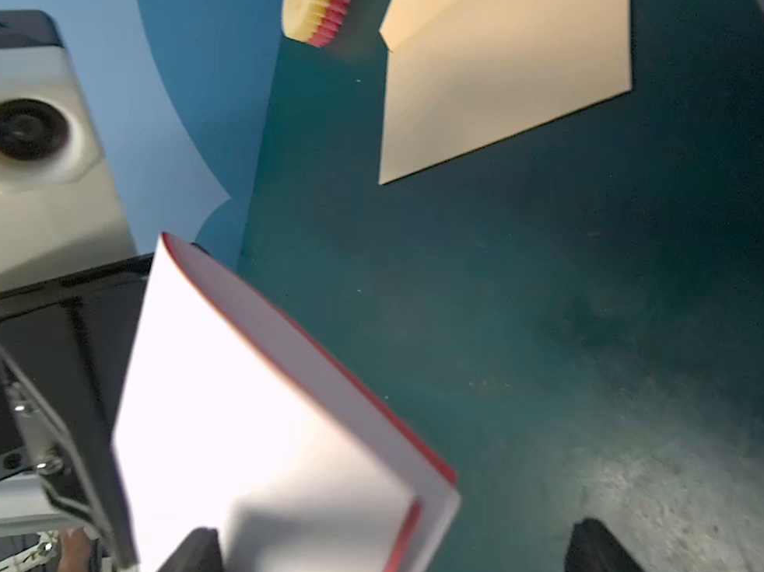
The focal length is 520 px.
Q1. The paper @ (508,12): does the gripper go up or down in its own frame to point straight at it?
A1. Up

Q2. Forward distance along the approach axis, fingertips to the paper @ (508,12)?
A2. ~0.287 meters

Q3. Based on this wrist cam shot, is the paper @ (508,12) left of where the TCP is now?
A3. No

